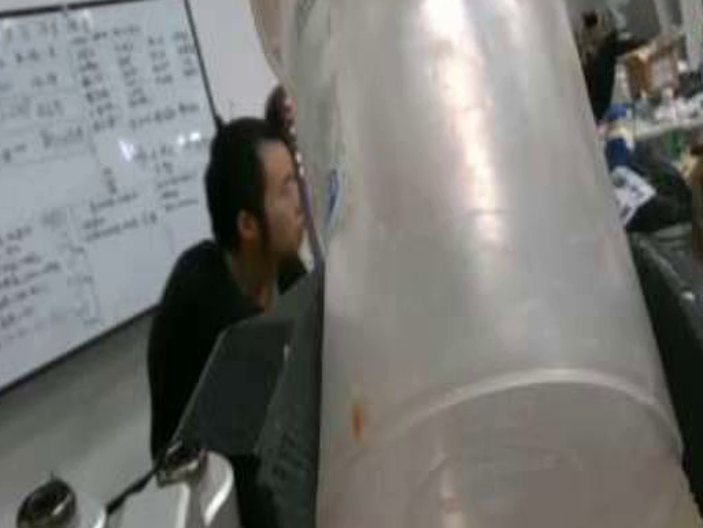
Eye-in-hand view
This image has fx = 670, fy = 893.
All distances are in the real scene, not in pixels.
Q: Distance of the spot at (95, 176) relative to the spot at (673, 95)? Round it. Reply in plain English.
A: A straight line from the spot at (673, 95) to the spot at (95, 176) would be 2.3 m long.
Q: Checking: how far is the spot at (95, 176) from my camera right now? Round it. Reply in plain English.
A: Seen from the camera, the spot at (95, 176) lies at a depth of 2.6 m.
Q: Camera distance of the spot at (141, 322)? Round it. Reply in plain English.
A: The camera depth at the spot at (141, 322) is 2.8 m.
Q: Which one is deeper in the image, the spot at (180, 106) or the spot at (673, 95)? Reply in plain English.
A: Seen from the camera, of the spot at (673, 95) and the spot at (180, 106) the further one is the spot at (180, 106).
